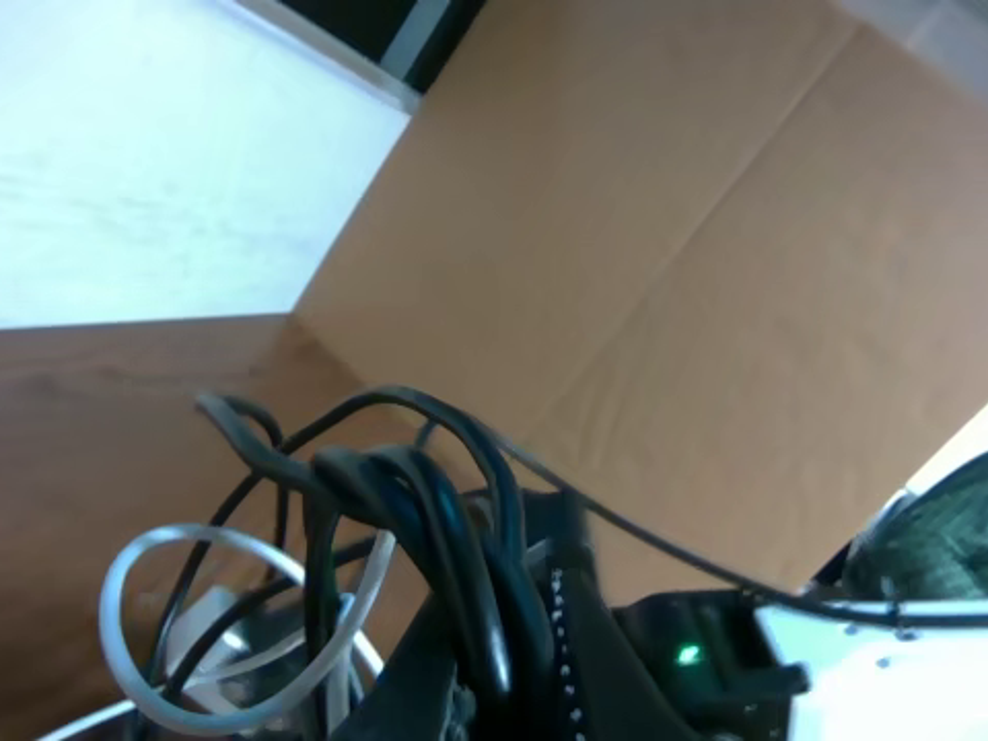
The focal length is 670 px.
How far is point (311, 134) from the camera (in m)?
0.794
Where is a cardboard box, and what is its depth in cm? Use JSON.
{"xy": [715, 254], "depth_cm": 85.8}
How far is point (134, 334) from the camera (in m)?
0.748
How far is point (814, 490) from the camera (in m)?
0.863
